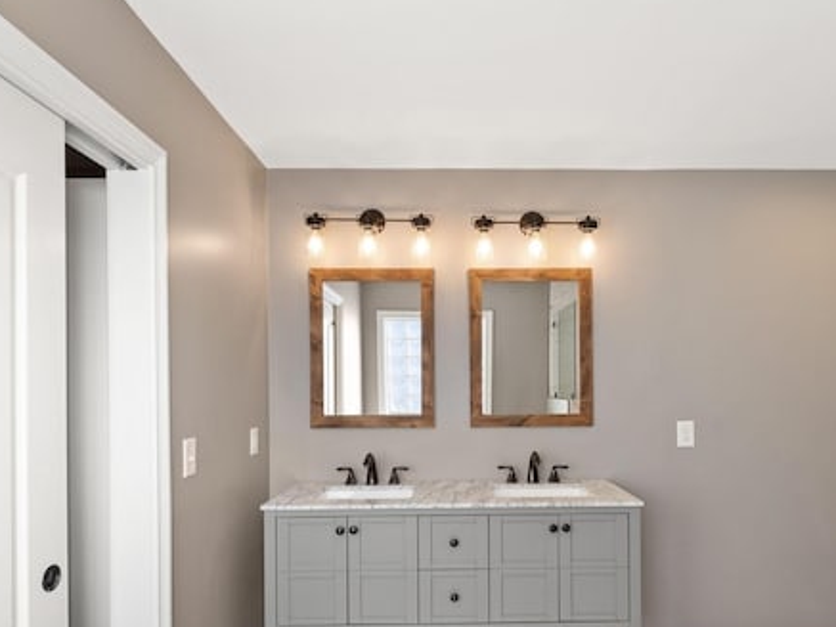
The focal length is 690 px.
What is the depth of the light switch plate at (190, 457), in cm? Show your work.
Endpoints: (189, 437), (189, 477)
Real size: about 13.5 cm
Size in pixels = 477 - 437 = 40 px
Distance from the camera = focal length * real size / size in pixels = 690 * 13.5 / 40 = 232.9 cm
